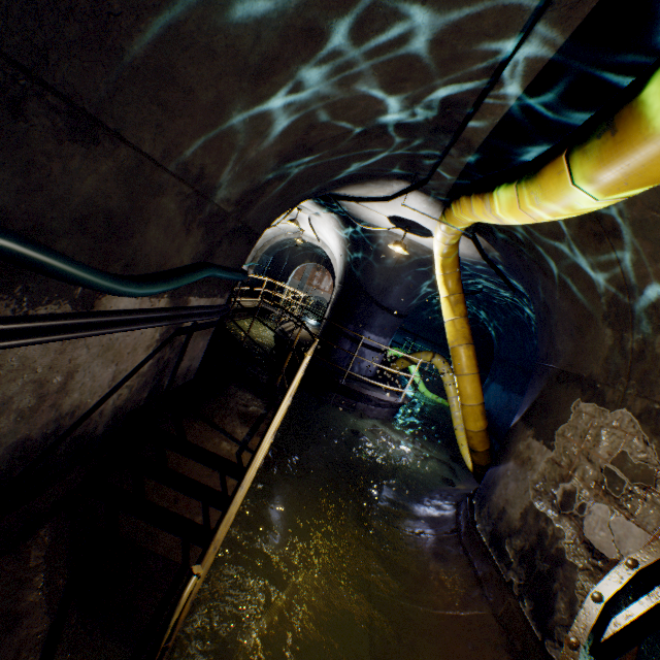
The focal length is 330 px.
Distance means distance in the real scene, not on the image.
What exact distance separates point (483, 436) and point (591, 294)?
3.17 metres

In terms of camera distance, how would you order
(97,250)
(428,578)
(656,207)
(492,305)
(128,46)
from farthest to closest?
(492,305)
(428,578)
(656,207)
(97,250)
(128,46)

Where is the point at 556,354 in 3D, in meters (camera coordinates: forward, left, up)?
(4.41, -3.03, -0.32)

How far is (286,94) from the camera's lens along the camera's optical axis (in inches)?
92.4

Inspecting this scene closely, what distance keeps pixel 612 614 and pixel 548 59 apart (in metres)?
3.47

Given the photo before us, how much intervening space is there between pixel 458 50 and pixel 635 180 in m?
1.56

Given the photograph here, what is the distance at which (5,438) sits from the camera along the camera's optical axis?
2.03 metres

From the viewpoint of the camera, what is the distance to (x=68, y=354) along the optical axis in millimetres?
2213

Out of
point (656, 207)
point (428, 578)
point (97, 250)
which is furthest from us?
point (428, 578)

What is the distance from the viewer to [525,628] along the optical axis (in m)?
3.25

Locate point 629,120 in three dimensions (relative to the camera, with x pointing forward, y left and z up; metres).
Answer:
(1.29, -1.17, 0.82)

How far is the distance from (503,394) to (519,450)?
322 inches

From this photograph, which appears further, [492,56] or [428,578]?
[428,578]

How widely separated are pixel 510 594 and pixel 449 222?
442cm

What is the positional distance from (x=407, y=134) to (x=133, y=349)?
3388 mm

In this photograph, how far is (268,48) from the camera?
1.91 metres

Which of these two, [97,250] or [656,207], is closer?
[97,250]

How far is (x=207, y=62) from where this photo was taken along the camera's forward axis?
177 centimetres

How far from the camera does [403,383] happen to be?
463 inches

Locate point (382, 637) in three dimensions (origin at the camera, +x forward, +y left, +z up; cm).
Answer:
(316, -50, -295)

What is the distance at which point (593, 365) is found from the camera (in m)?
3.74

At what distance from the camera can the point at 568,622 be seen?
2.99 m

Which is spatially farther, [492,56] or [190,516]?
[190,516]
